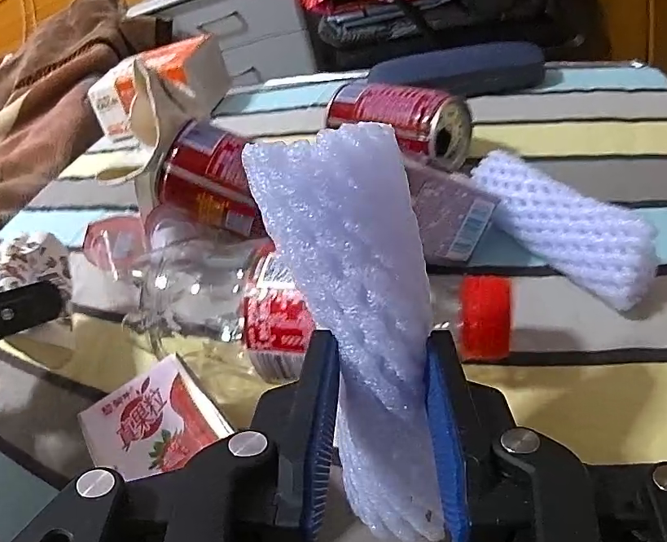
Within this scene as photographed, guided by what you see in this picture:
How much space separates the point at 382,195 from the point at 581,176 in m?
0.210

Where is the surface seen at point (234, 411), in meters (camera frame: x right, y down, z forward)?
(-0.042, 0.060, 0.204)

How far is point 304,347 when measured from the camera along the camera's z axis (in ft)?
0.546

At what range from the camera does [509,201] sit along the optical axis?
0.743 ft

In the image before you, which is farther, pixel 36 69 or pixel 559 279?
pixel 36 69

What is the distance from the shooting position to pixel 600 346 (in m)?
0.178

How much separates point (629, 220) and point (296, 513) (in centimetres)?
17.0

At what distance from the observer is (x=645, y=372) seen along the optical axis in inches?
6.42

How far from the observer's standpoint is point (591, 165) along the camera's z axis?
10.48 inches

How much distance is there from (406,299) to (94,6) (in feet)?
3.865

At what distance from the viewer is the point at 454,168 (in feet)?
0.950

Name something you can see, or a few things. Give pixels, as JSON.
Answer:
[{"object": "pale blue foam net", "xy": [344, 253]}]

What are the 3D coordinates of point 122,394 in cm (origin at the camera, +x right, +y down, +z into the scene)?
(-8.1, 4.8, 17.7)

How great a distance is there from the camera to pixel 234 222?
0.241m

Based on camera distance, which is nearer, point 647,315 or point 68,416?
point 647,315

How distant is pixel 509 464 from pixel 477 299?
0.095 metres

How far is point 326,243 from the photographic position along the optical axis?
0.105 m
